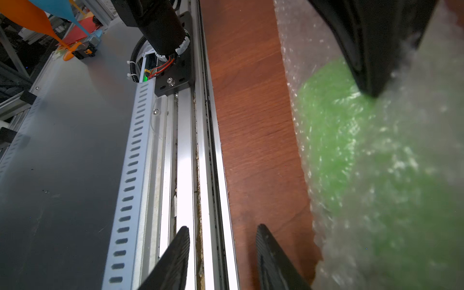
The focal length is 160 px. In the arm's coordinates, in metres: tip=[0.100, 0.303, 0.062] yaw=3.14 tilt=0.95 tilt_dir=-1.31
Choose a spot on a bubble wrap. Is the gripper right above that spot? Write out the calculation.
Bubble wrap: pixel (382, 149)
Where the gripper would land: (246, 232)
Gap right in the image ≈ 0.076 m
Gap up in the image ≈ 0.031 m
Image right, in the arm's axes = (cos(yaw), sin(yaw)) = (cos(3.14), sin(3.14)) = (-1.000, 0.002)
Image up, in the arm's axes = (-sin(yaw), cos(yaw)) = (-0.002, -1.000)
Move = gap right × image right + gap up × image up = 0.076 × (-1.000, 0.002) + 0.031 × (-0.002, -1.000) = (-0.076, -0.031) m
Goal = tip + move = (0.100, 0.303) + (-0.076, -0.031) = (0.024, 0.272) m
Length of the move = √((-0.076)² + (-0.031)²) = 0.082 m
Lined up (within 0.02 m)? 0.082 ≥ 0.02, so no
